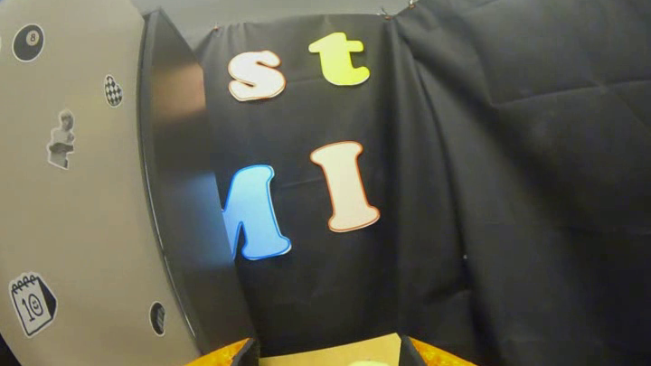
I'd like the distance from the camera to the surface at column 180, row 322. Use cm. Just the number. 31.2
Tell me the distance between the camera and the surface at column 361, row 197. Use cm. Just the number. 91.8
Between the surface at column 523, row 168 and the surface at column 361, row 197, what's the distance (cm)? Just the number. 50.6
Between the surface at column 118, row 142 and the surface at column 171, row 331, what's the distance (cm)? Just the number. 27.5
